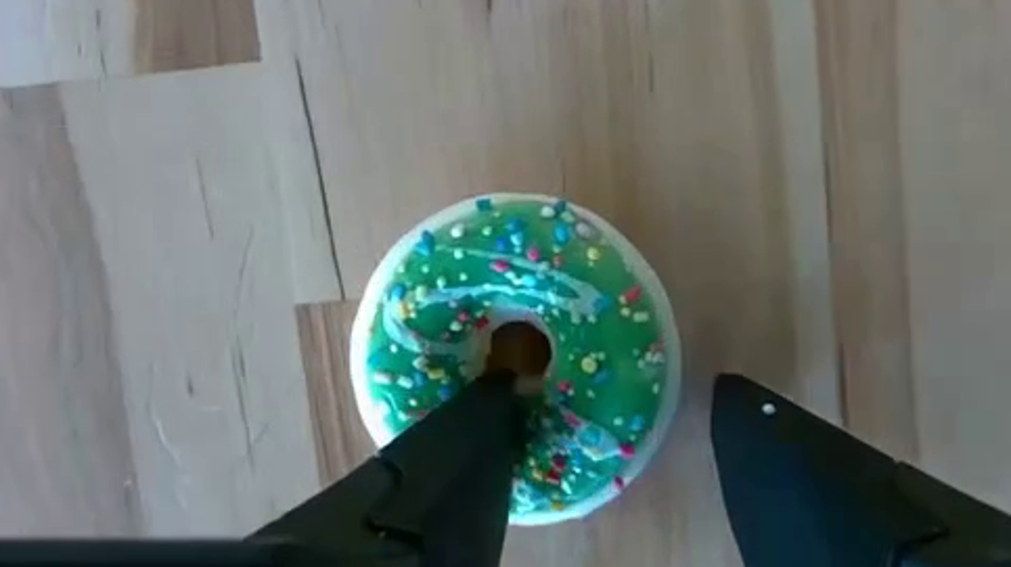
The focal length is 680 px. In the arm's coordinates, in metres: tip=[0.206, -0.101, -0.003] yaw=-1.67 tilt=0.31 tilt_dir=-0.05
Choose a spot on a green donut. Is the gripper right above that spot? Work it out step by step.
Green donut: pixel (513, 356)
Spot straight below the gripper: (626, 409)
Error right in the image ~ -0.016 m
Error up in the image ~ 0.010 m
Image right, in the arm's axes = (cos(yaw), sin(yaw)) = (cos(-1.67), sin(-1.67)) = (-0.099, -0.995)
Image up, in the arm's axes = (-sin(yaw), cos(yaw)) = (0.995, -0.099)
Move = error right * image right + error up * image up = -0.016 * (-0.099, -0.995) + 0.010 * (0.995, -0.099) = (0.012, 0.015) m
New position = tip + move = (0.206, -0.101) + (0.012, 0.015) = (0.218, -0.086) m
Distance to move = sqrt(0.012**2 + 0.015**2) = 0.019 m
Lined up (within 0.02 m)? 0.019 < 0.02, so yes
